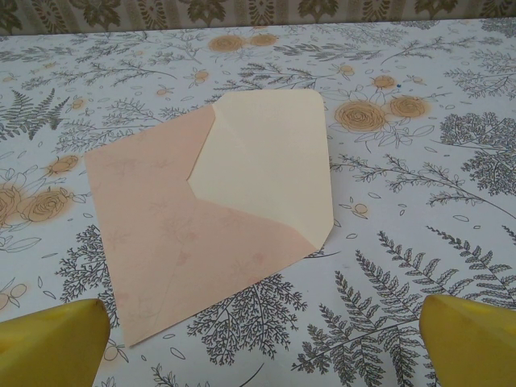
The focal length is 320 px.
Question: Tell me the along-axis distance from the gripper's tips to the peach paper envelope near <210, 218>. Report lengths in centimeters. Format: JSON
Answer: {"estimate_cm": 10.5}

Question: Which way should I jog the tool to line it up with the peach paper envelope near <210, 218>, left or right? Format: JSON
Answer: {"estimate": "left"}

